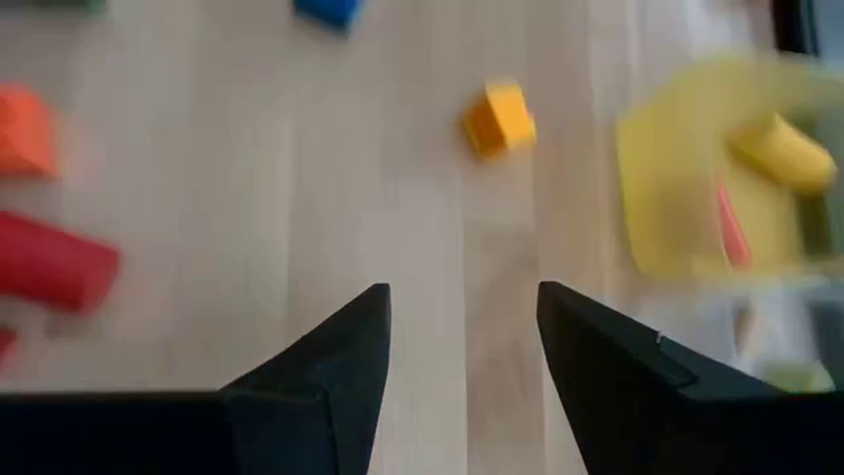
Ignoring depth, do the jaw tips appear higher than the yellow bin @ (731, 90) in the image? No.
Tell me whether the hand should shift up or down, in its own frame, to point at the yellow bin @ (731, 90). To aim directly at the yellow bin @ (731, 90), the end effector must shift, in its own frame, up.
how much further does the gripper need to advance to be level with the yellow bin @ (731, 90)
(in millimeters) Around 199 mm forward.
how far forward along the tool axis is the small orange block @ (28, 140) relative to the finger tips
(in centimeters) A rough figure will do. Something like 7 cm.
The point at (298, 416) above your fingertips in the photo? No.
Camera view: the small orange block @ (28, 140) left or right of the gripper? Left, that's it.
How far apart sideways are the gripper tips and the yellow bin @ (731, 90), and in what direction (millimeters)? Looks like 193 mm to the right.
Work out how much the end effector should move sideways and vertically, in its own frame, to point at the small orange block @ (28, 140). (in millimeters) You'd move 164 mm to the left and 33 mm up.
